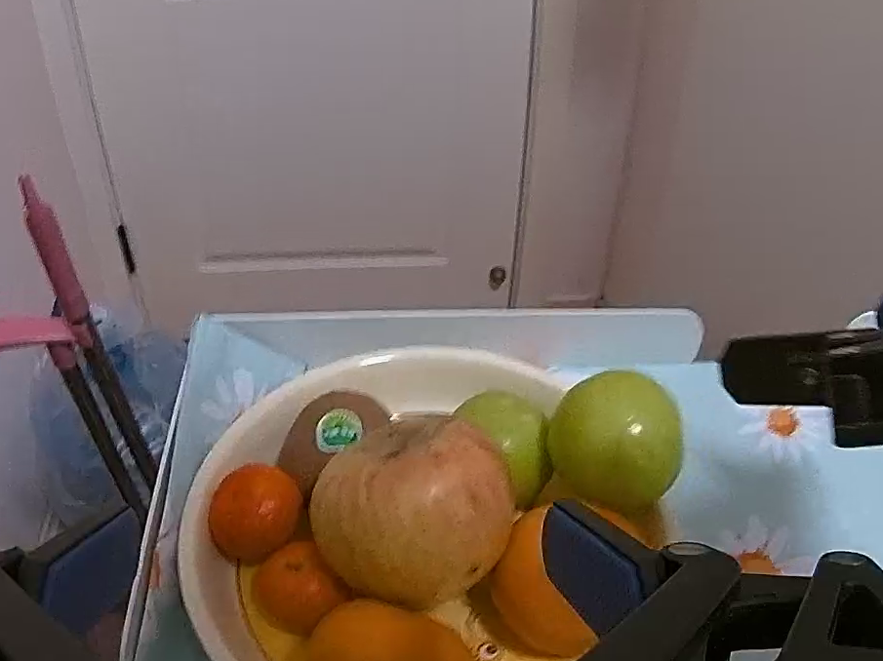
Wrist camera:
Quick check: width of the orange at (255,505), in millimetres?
41 mm
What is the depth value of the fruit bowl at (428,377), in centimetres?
35.3 cm
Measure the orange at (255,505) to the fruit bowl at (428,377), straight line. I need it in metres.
0.116 m
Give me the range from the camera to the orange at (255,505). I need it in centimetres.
27.9 cm
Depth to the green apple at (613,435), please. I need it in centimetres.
26.0 cm
